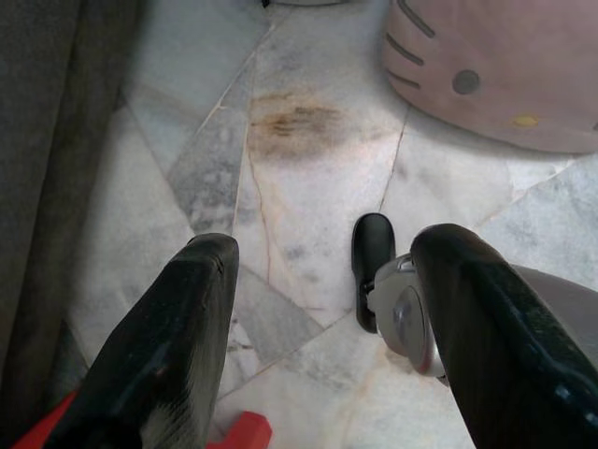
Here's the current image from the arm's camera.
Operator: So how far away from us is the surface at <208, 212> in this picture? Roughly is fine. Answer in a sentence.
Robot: The surface at <208, 212> appears at a camera distance of 64 centimeters.
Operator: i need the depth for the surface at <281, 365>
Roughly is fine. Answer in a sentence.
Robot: The z-distance from the camera to the surface at <281, 365> is 64 centimeters.
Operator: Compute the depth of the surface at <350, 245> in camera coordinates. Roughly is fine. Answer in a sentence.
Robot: From the look of it, the surface at <350, 245> is 63 centimeters from the camera.
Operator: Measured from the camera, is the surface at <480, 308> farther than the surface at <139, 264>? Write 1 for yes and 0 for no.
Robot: 0
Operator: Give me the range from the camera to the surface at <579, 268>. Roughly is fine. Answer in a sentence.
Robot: The distance between the camera and the surface at <579, 268> comes out to 60 centimeters.
